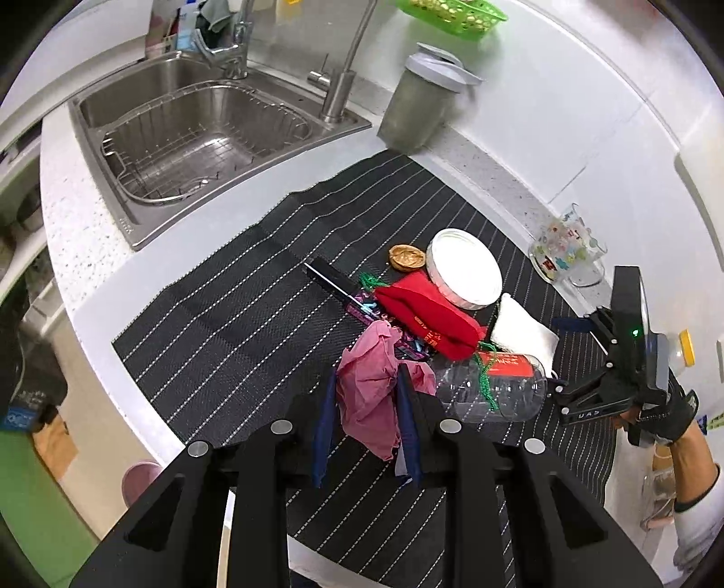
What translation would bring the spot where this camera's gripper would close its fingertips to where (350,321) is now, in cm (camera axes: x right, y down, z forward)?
(-1.2, -2.1, 10.1)

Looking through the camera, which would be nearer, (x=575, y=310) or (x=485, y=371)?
(x=485, y=371)

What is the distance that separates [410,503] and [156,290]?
0.888 ft

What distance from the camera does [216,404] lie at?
0.553ft

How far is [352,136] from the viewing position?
14.33 inches

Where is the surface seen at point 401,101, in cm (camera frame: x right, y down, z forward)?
(5.0, -28.7, 31.3)

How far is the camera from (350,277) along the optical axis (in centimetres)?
24.5

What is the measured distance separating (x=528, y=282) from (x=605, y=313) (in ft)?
0.411

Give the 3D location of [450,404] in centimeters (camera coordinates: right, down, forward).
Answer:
(6.1, 7.1, 18.6)

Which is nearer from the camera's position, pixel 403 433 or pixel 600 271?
pixel 403 433

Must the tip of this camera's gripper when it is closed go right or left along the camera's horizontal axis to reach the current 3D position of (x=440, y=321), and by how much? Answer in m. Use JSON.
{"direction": "right", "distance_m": 0.053}

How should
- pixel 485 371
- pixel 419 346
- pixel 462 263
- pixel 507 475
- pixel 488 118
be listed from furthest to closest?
pixel 488 118
pixel 462 263
pixel 419 346
pixel 485 371
pixel 507 475

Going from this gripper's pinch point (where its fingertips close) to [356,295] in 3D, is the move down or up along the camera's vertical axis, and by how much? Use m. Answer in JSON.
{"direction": "up", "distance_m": 0.043}

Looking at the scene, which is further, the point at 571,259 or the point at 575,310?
the point at 575,310

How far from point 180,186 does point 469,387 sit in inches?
21.59

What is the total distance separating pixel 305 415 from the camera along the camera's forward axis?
0.292ft

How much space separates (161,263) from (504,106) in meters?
0.485

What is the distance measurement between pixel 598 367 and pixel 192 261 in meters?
0.577

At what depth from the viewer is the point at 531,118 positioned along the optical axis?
11.40 inches

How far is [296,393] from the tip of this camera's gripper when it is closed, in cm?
8.4

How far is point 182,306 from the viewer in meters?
0.187

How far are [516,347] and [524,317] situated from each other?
0.042 m

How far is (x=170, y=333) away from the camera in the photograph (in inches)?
6.91

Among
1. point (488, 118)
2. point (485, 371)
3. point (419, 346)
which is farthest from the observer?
point (488, 118)

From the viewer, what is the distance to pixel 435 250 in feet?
0.920

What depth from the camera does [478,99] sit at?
31.9 centimetres

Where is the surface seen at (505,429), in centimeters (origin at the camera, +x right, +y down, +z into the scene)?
(14.1, 12.4, 23.4)
